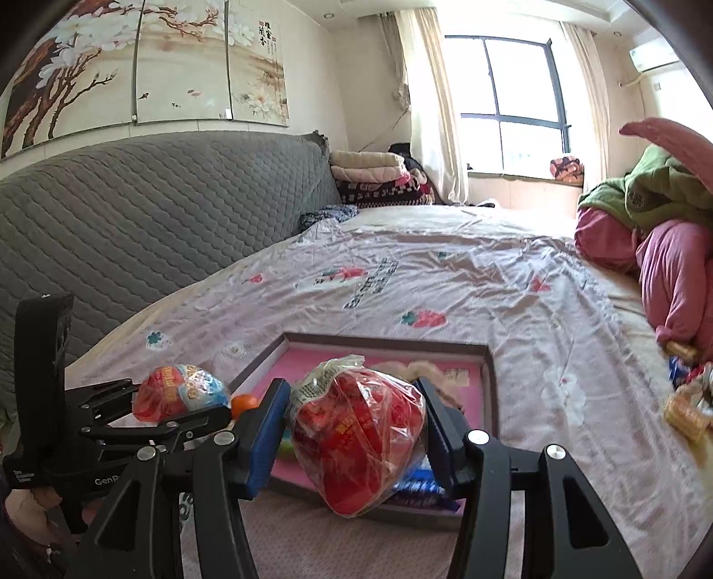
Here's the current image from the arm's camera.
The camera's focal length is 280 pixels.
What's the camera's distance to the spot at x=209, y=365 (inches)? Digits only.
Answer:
14.5
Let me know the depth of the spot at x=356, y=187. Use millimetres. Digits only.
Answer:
1893
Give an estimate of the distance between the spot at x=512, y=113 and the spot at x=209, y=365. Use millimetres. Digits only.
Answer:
3745
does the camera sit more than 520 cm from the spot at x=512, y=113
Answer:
nope
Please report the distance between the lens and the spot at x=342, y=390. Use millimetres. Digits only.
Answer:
88
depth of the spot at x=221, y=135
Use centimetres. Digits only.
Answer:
98.7
